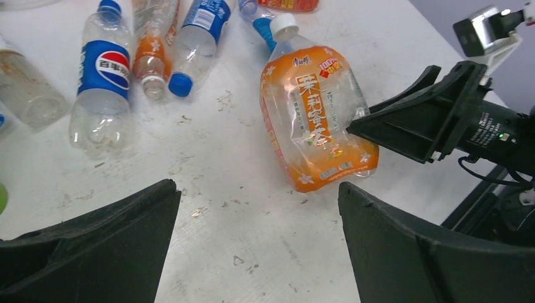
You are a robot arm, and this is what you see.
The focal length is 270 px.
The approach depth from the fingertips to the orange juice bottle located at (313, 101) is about 14.2 cm.
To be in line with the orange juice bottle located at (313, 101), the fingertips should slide 5.2 cm right.
